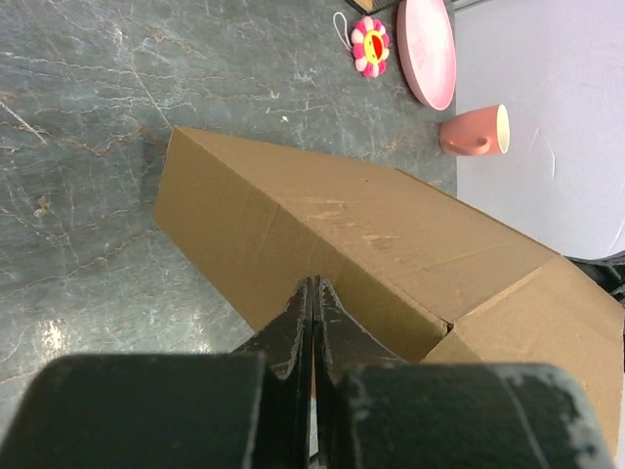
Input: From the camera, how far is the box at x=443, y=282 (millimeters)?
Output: 157 millimeters
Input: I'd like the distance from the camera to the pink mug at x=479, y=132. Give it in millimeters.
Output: 629 millimeters
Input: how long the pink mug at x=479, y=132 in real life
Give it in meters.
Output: 0.114 meters
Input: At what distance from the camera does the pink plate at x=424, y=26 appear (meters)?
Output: 0.624 meters
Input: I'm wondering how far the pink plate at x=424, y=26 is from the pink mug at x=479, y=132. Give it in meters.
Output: 0.196 meters
